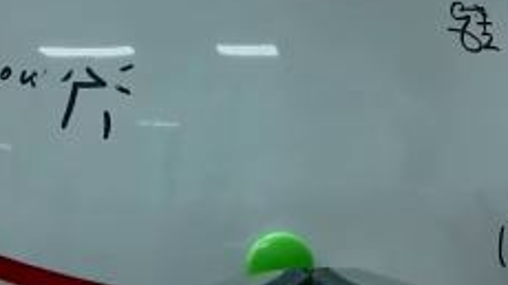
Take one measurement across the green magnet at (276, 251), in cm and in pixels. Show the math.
Physical span ≈ 2.7 cm
Edges: (248, 255), (307, 248)
Span in the image = √((307 − 248)² + (255 − 248)²) = 59 px
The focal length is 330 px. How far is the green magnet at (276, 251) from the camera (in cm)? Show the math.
Depth = focal length × physical span ÷ span in the image = 330 × 2.7 ÷ 59 = 15.1 cm
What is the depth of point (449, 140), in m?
0.193
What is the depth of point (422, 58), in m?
0.206
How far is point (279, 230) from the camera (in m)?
0.149
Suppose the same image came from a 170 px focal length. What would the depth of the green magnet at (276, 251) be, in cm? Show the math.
Depth = focal length × physical span ÷ span in the image = 170 × 2.7 ÷ 59 = 7.8 cm
